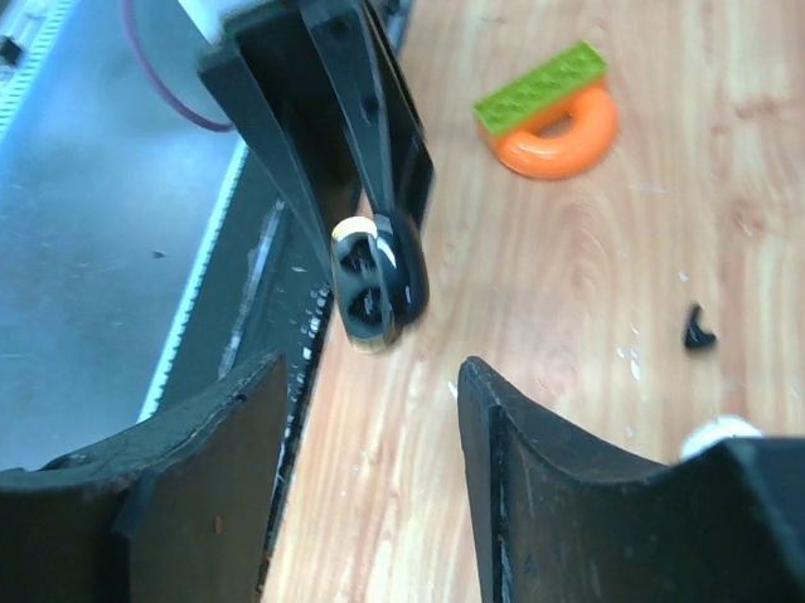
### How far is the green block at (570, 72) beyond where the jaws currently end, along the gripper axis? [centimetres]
29.7 centimetres

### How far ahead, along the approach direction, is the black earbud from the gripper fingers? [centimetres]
6.5 centimetres

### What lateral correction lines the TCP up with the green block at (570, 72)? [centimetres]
13.4 centimetres right

